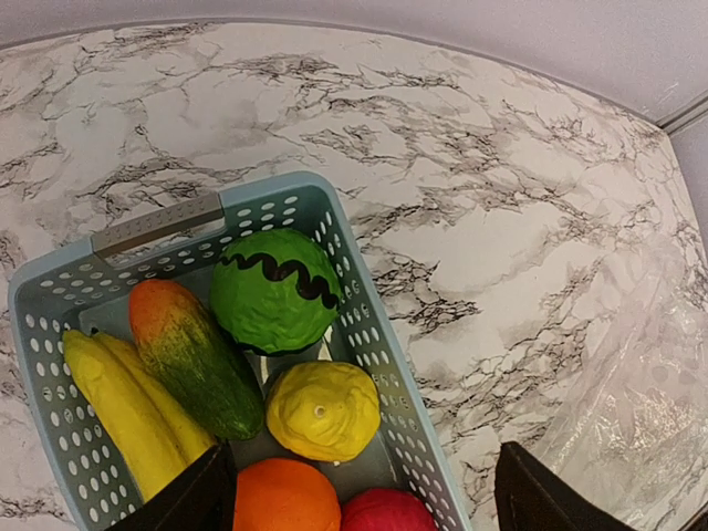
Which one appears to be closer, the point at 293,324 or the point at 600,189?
the point at 293,324

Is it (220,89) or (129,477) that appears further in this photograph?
(220,89)

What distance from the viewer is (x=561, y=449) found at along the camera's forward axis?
0.308 m

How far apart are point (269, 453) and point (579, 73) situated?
63.9 cm

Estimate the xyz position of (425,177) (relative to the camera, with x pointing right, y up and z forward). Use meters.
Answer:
(0.060, 0.088, 0.337)

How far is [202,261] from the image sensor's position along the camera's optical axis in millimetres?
251

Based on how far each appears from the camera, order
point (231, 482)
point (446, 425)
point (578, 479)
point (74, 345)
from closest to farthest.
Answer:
point (231, 482) < point (74, 345) < point (446, 425) < point (578, 479)

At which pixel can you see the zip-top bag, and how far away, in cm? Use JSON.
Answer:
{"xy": [647, 420], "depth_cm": 35.1}

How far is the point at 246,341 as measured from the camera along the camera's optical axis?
202 mm

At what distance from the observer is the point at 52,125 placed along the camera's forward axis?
25.1 centimetres

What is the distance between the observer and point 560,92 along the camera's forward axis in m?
0.444

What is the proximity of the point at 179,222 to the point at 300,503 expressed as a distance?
6.75 inches

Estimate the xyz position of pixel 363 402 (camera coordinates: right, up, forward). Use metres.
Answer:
(0.001, -0.078, 0.218)

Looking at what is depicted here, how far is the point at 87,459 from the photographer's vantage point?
16.7 centimetres

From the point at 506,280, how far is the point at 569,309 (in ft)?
0.289

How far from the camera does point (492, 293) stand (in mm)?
326

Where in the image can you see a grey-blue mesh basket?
(155, 227)

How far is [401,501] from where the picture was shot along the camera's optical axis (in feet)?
0.692

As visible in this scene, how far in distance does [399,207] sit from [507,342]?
156mm
